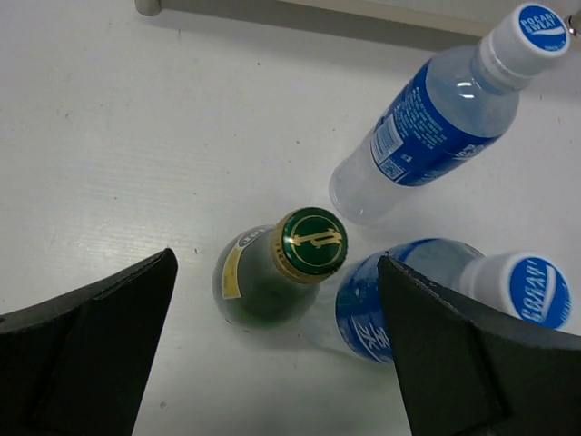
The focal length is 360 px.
Which has the larger distance to the camera, the spot at (146, 205) or the spot at (371, 312)?
=> Ranking the spot at (146, 205) and the spot at (371, 312) by depth, the farther comes out as the spot at (146, 205).
Which is farther from the spot the photo was taken from, the spot at (339, 383) or the spot at (496, 284)?
=> Between the spot at (339, 383) and the spot at (496, 284), the object deeper in the scene is the spot at (339, 383).
Work out how far the spot at (388, 404) is from the camera's viewpoint. Report lengths in inches. Round it.
=> Measured from the camera, the spot at (388, 404) is 12 in away.
How far does the spot at (528, 131) lie from the point of view of this shot, in inches? Round it.
=> From the lens, the spot at (528, 131) is about 17 in away.
